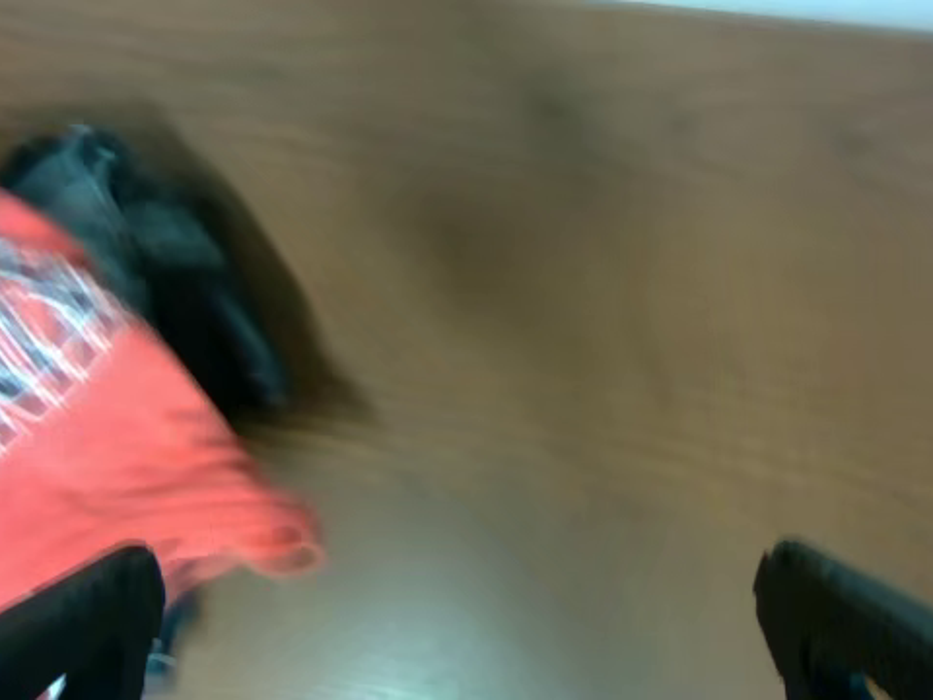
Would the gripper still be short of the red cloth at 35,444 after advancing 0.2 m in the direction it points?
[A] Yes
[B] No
[B] No
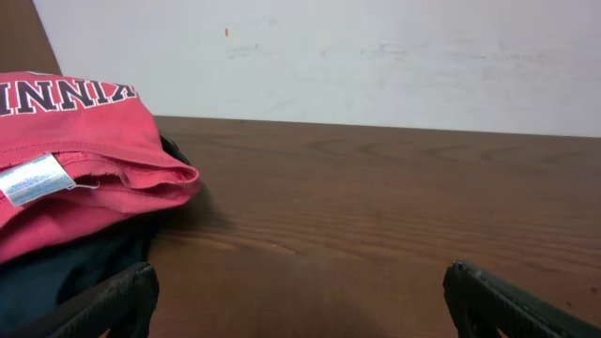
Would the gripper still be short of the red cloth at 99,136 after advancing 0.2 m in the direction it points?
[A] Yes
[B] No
[B] No
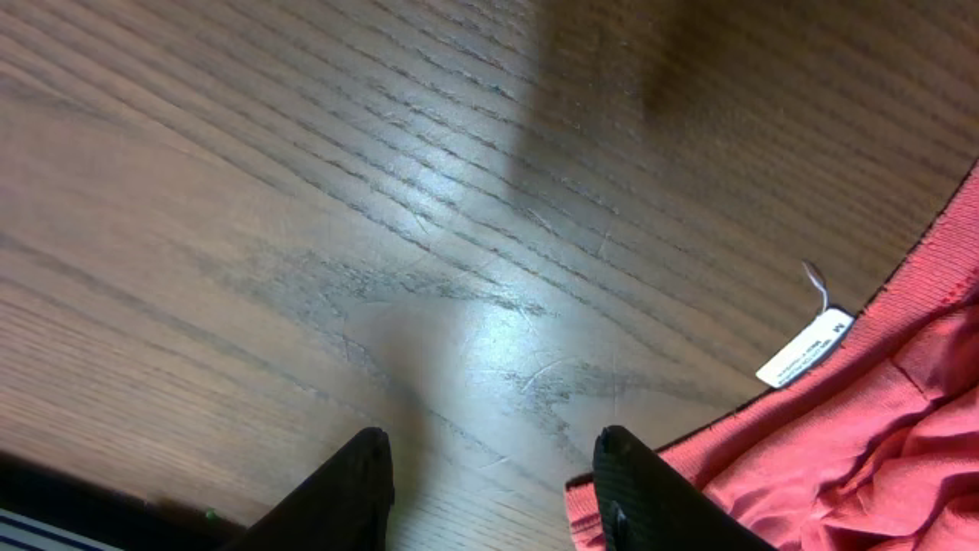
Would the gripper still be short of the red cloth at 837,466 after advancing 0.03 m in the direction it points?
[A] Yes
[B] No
[A] Yes
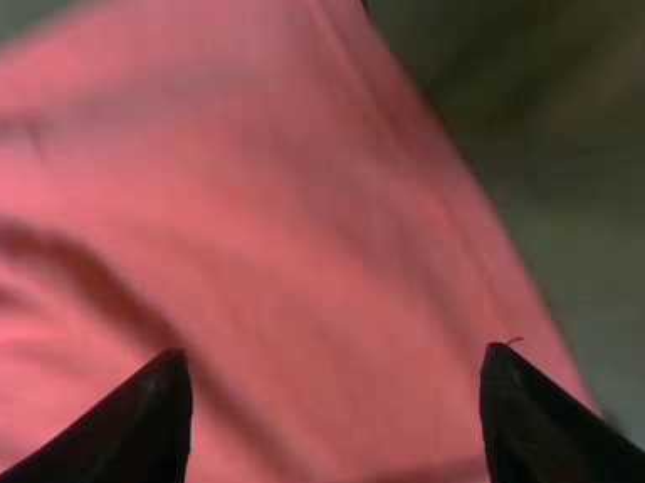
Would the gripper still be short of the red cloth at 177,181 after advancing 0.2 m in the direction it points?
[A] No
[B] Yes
[A] No
